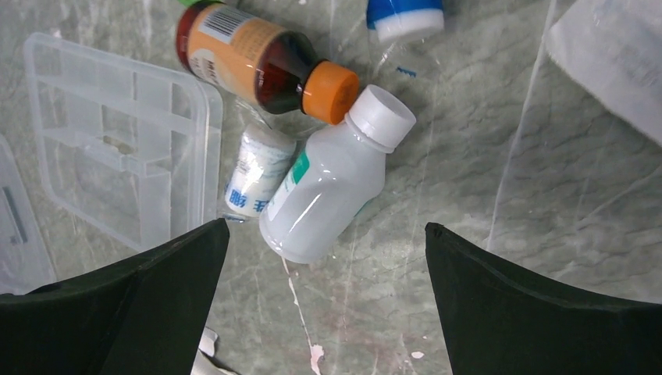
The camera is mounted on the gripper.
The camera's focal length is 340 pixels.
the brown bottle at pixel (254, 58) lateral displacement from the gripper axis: 1.4 inches left.
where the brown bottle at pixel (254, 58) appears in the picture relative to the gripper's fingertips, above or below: Above.
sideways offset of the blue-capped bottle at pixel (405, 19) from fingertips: 1.4 inches right.
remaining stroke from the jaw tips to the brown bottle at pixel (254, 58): 2.8 inches.
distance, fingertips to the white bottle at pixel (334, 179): 1.0 inches.
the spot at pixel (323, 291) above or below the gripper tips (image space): Below.
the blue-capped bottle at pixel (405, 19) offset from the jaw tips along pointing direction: 2.5 inches.
